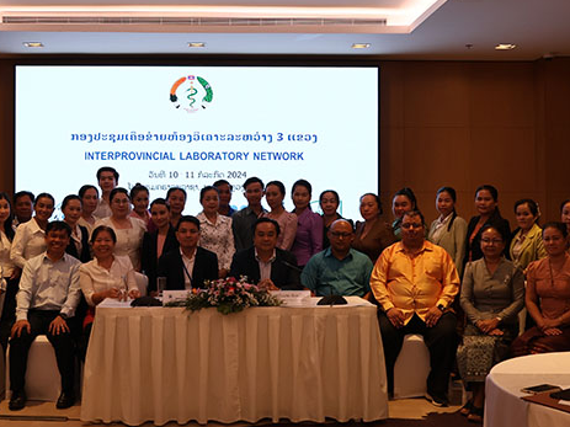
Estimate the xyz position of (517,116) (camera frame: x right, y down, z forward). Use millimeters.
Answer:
(2791, -1175, 8921)

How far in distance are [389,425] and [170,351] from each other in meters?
1.43

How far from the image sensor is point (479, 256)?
20.3 feet

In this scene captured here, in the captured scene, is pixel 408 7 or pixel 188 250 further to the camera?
pixel 408 7

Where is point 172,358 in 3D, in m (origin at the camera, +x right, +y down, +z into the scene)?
(-0.69, 0.89, 4.45)

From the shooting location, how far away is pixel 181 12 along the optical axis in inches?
283

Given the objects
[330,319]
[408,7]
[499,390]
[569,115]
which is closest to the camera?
[499,390]

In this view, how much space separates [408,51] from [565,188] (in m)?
2.51

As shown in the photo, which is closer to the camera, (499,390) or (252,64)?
(499,390)

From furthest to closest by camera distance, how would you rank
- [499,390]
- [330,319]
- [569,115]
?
[569,115] → [330,319] → [499,390]

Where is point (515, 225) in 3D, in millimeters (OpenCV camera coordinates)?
(2862, 149, 9287)

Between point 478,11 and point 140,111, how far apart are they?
3.82 m

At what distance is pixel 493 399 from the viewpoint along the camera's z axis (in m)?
2.77

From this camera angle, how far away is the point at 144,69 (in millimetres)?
8249

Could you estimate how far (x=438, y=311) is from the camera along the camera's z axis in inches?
206

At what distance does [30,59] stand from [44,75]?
0.32 meters

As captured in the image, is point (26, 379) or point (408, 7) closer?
point (26, 379)

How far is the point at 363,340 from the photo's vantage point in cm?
457

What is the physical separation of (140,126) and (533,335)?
5011 millimetres

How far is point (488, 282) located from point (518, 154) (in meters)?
4.24

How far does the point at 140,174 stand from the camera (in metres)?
8.22

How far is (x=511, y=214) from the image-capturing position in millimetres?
9000

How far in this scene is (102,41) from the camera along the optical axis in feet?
24.5
